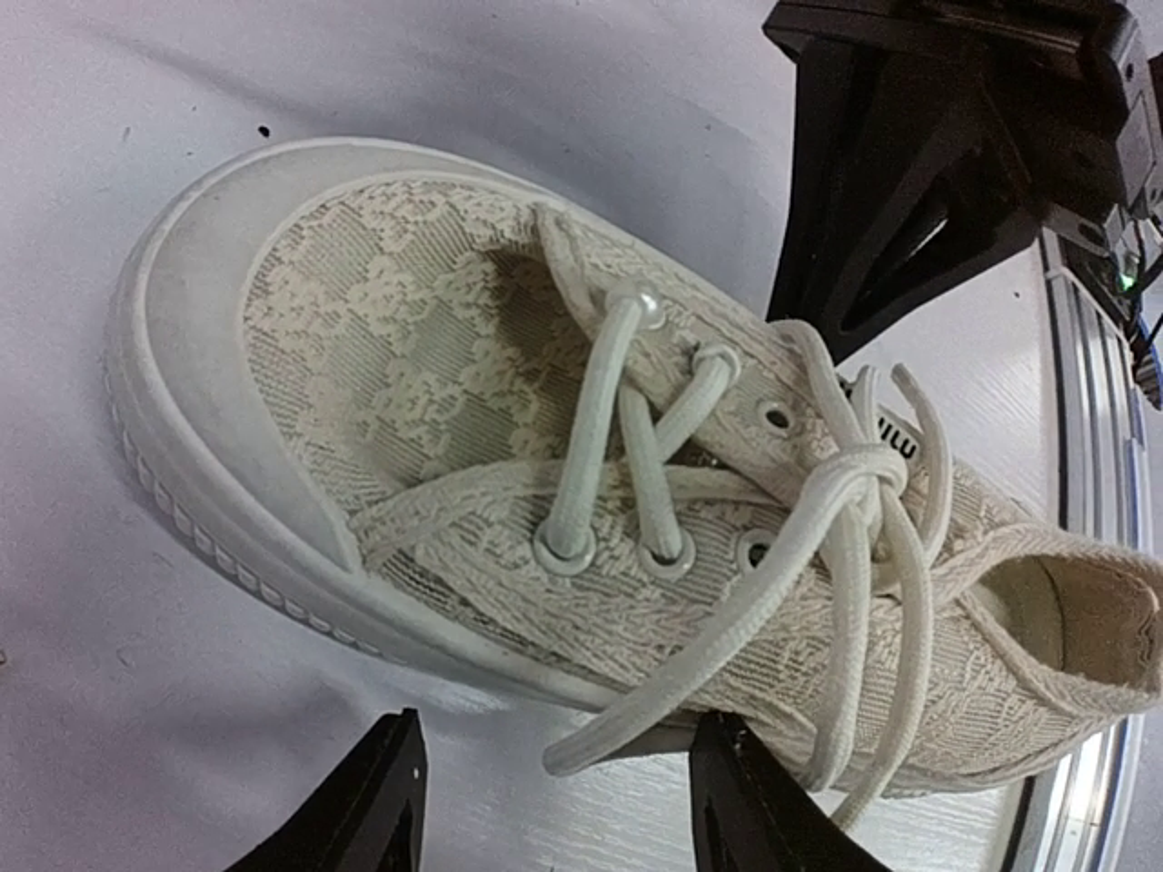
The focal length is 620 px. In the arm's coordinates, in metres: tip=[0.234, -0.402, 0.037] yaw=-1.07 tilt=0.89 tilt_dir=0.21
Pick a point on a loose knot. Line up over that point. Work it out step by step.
Loose knot: at (854, 482)
Where the gripper would land: (568, 737)
Gap right in the picture ~ 0.031 m
Gap up in the picture ~ 0.036 m
Picture right, in the arm's axes = (cos(yaw), sin(yaw)) = (cos(-1.07), sin(-1.07)) = (0.480, -0.877)
Picture up, in the arm's axes = (-sin(yaw), cos(yaw)) = (0.877, 0.480)
Move = gap right * picture right + gap up * picture up = 0.031 * (0.480, -0.877) + 0.036 * (0.877, 0.480) = (0.046, -0.010) m
New position = tip + move = (0.234, -0.402) + (0.046, -0.010) = (0.280, -0.412) m
Length of the move = sqrt(0.046**2 + (-0.010)**2) = 0.047 m
Already lined up (within 0.02 m)? 0.047 >= 0.02, so no
